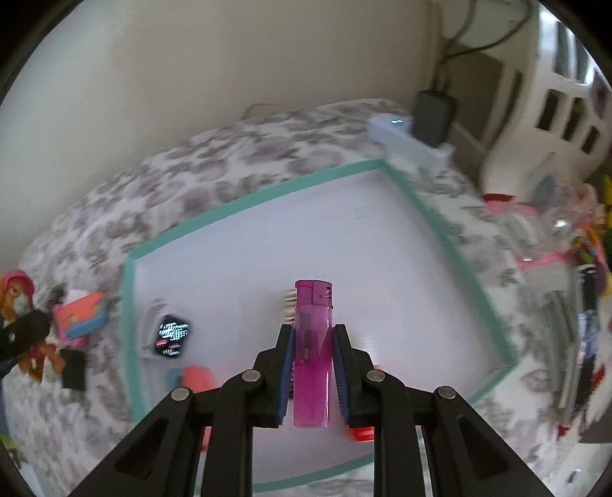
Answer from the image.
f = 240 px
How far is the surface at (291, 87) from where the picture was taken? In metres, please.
Roughly 0.336 metres from the viewpoint.

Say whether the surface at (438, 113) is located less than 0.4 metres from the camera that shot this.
yes

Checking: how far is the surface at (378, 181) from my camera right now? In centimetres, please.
Roughly 23.3 centimetres from the viewpoint.

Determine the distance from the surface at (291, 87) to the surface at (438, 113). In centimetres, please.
Somewhere around 28.3 centimetres.

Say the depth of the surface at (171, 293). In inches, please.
Looks like 7.8 inches.

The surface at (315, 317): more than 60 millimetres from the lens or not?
yes

